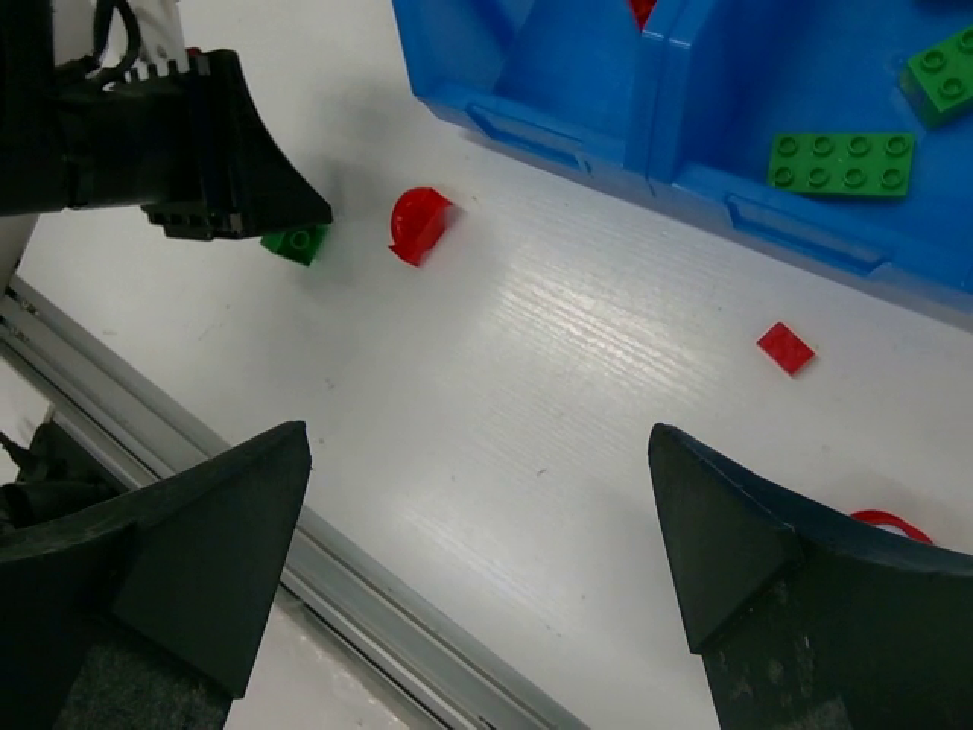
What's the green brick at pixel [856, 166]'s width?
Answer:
about 1.2 inches
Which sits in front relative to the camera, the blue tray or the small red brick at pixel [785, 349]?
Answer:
the blue tray
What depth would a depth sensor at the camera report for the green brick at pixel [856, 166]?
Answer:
about 11.4 inches
